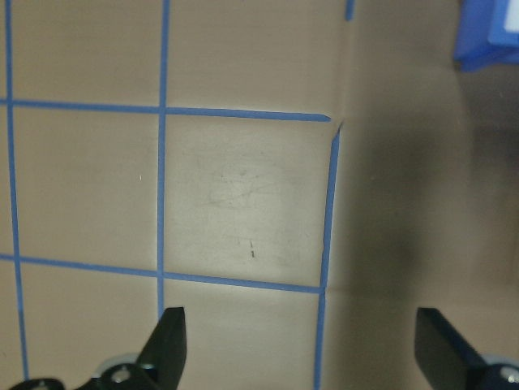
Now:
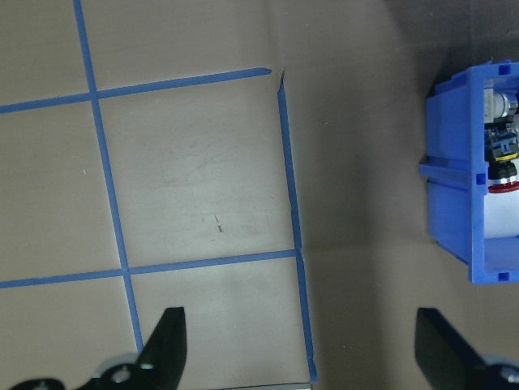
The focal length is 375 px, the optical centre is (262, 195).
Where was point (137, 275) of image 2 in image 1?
[169, 280]
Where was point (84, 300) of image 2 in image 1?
[119, 291]
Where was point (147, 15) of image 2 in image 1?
[224, 45]
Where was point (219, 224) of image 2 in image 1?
[252, 250]
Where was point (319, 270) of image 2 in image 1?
[339, 312]
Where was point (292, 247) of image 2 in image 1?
[317, 285]
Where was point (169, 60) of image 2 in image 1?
[236, 91]
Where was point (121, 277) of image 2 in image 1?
[155, 278]
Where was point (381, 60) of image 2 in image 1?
[440, 128]
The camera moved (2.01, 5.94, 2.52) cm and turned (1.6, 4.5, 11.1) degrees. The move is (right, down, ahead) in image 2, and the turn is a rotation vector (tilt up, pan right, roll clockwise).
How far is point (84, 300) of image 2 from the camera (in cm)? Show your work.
In image 1: (119, 291)
Lens distortion: small
Without the rotation = (119, 291) rotated by (-1.6, -4.5, -11.1) degrees = (106, 335)
Disparity in y = 335 - 300 = 35 px
Pixels from centre = 335 - 195 = 140 px
Depth = (focal length * move down - pixels from centre * move ahead) / disparity = (375 * 5.94 - 140 * 2.52) / 35 = (2227.5 - 352.8) / 35 = 1874.7 / 35 = 53.6 cm
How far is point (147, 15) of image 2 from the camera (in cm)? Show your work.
In image 1: (224, 45)
Lens distortion: small
Without the rotation = (224, 45) rotated by (-1.6, -4.5, -11.1) degrees = (167, 68)
Disparity in y = 68 - 15 = 53 px
Pixels from centre = 68 - 195 = -127 px
Depth = (focal length * move down - pixels from centre * move ahead) / disparity = (375 * 5.94 - (-127) * 2.52) / 53 = (2227.5 - (-320.04)) / 53 = 2547.54 / 53 = 48.1 cm
